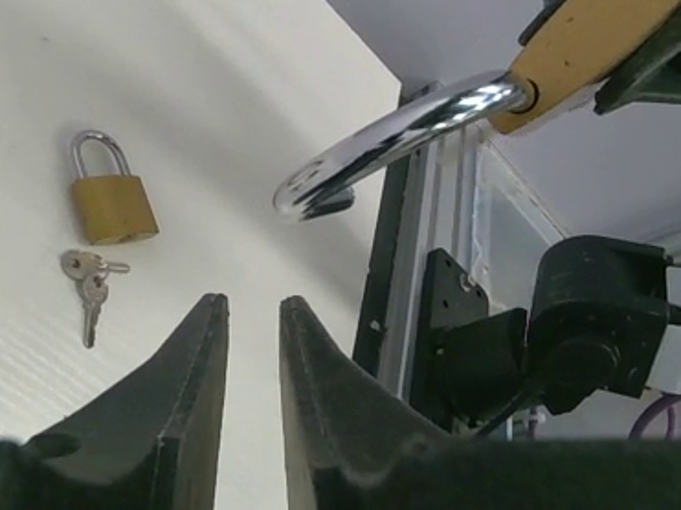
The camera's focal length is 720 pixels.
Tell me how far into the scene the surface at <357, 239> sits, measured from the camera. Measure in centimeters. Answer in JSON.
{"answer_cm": 49.3}
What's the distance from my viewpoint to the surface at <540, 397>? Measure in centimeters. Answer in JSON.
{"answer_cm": 43.8}
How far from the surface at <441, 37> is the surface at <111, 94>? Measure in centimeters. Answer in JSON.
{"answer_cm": 39.3}
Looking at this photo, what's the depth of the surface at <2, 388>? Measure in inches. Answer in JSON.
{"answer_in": 10.4}
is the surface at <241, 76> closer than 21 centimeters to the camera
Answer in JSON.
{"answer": false}
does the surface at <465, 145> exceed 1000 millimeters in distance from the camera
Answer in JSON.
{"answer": false}
